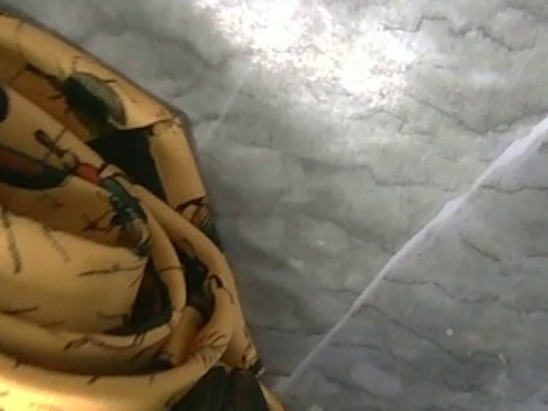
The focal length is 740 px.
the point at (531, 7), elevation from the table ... 0mm
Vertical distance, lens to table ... 110mm
